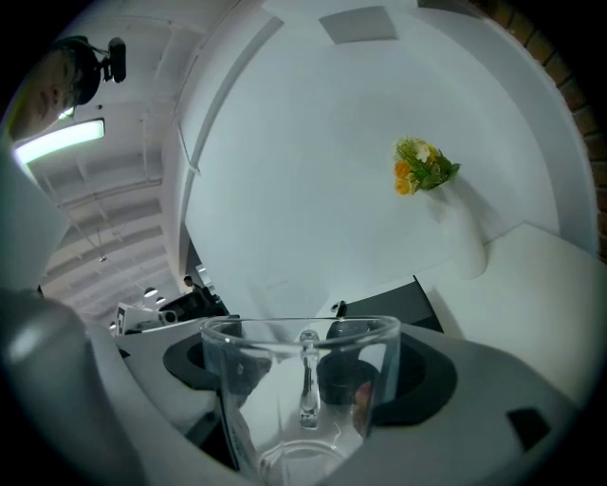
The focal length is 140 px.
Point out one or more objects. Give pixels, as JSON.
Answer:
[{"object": "clear glass cup", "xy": [302, 400]}]

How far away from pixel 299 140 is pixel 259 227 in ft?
1.54

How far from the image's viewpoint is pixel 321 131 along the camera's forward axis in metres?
0.43

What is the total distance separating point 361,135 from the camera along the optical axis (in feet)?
1.21

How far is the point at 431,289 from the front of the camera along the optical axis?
306 mm

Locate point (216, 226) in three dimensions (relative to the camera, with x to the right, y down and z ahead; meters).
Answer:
(-0.709, -0.148, 1.059)

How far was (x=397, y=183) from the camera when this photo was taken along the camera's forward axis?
0.804 feet

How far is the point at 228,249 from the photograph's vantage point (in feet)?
3.47

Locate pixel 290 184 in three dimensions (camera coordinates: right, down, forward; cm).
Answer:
(-5.5, -25.0, 57.1)

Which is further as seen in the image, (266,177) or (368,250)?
(266,177)

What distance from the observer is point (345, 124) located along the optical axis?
0.38 m

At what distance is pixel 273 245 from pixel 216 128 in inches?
35.28

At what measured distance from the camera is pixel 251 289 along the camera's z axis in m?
1.05

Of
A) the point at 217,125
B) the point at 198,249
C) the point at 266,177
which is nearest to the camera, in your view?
the point at 266,177

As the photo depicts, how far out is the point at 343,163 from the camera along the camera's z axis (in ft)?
1.42

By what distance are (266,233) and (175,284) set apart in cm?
604.7

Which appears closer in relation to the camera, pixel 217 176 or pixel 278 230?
pixel 278 230

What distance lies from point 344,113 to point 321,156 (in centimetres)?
16.7
